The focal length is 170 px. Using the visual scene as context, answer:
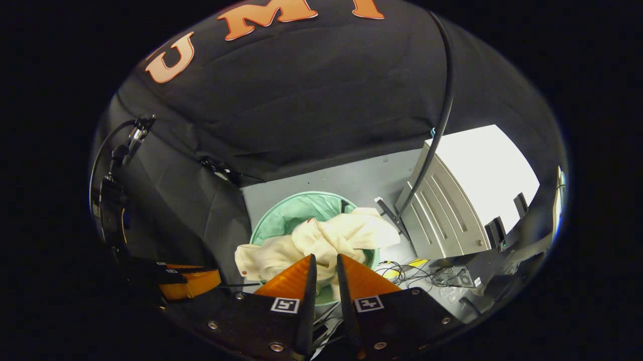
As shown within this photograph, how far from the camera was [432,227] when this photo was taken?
1.623ft

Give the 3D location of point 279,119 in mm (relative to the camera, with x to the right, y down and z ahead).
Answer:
(-226, -386, 749)

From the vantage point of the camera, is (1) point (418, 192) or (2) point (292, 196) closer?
(2) point (292, 196)

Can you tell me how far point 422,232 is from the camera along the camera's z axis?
587mm

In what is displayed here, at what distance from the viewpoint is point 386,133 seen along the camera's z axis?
94.1cm

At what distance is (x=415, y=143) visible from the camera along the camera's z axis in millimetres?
1054

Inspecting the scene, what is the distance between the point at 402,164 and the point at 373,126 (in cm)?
39.4

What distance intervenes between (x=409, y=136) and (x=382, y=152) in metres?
0.255

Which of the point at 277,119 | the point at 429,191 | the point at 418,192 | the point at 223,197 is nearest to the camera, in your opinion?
the point at 429,191

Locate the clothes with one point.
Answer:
(321, 240)

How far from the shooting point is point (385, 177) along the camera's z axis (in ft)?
3.368

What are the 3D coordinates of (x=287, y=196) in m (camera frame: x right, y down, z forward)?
(-0.249, 0.097, 1.103)

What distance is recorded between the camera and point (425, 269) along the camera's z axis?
0.634 m

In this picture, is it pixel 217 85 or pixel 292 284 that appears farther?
pixel 217 85

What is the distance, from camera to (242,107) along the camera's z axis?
63.2 cm

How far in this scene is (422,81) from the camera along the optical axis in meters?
0.608

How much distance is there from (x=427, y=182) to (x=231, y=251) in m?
1.135

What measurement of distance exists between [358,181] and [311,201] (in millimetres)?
622
